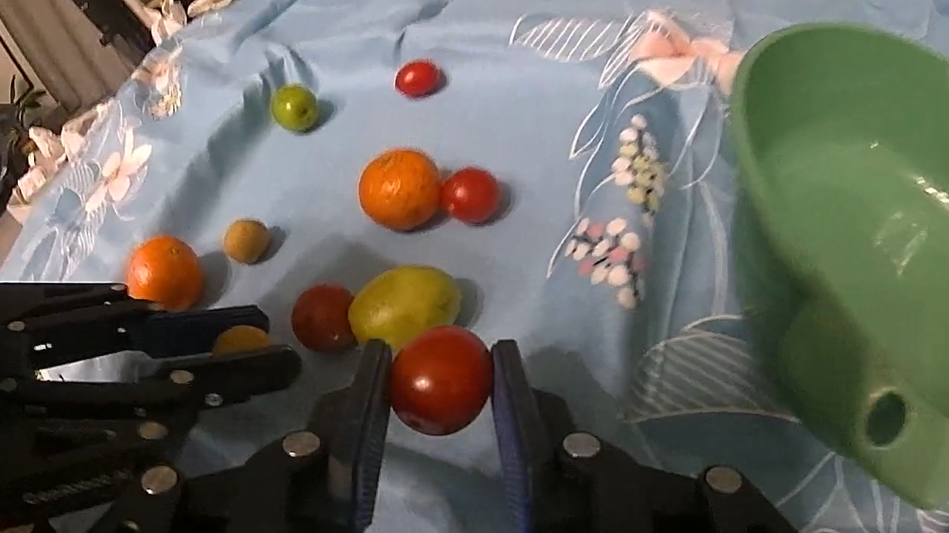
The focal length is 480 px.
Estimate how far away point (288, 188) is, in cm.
28.8
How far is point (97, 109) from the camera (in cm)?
70.3
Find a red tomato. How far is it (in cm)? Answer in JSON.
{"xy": [444, 370], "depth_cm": 10.4}
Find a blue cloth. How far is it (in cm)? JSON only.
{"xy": [587, 25], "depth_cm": 27.0}
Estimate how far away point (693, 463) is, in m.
0.14
